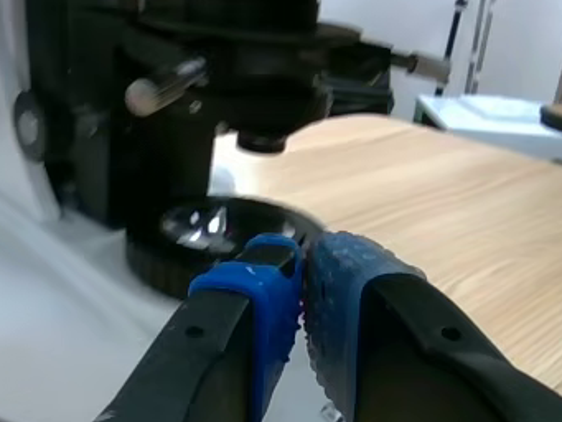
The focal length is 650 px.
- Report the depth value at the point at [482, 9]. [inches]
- 98.9in
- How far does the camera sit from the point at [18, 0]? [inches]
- 7.9in
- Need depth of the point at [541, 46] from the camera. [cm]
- 262.1cm
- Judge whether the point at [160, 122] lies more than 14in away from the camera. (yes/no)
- No
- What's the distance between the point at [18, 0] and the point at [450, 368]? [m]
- 0.179m
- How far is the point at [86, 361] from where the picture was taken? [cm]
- 18.5cm
